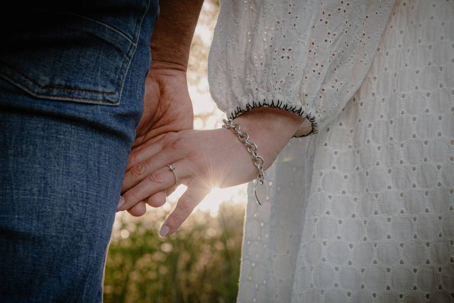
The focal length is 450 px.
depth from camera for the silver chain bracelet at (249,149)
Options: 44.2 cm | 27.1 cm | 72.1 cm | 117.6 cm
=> 44.2 cm
